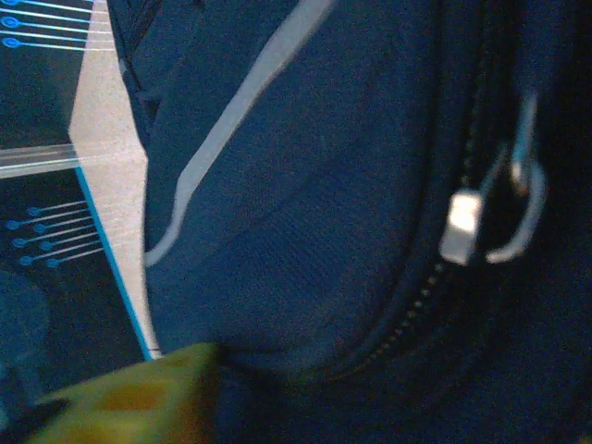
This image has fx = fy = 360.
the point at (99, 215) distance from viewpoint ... 69.4 cm.
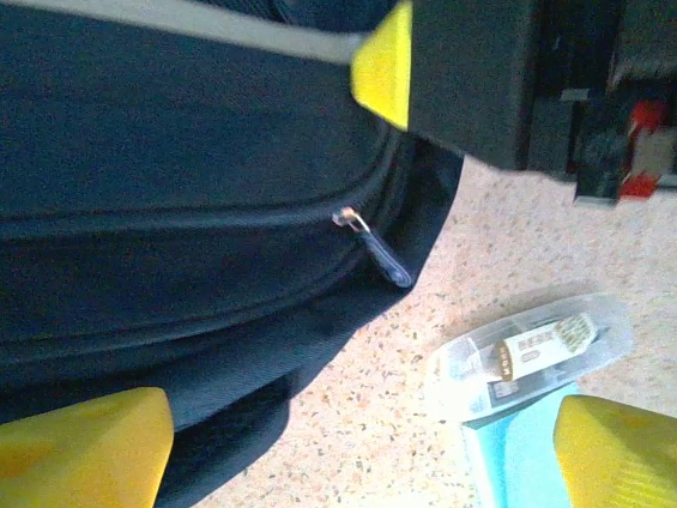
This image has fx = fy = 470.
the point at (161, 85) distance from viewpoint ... 13.7 cm.
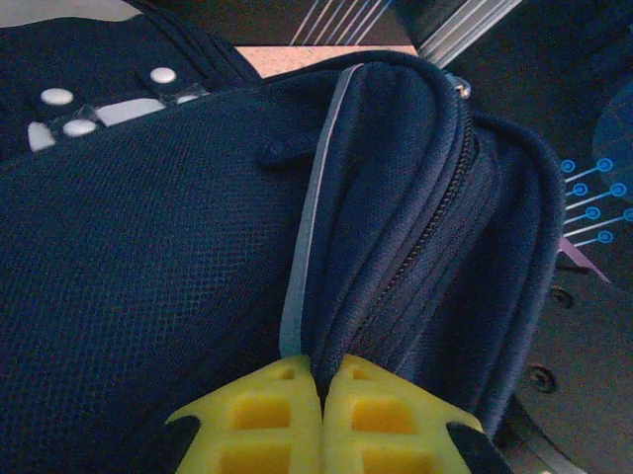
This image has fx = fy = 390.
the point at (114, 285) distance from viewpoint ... 10.1 cm.
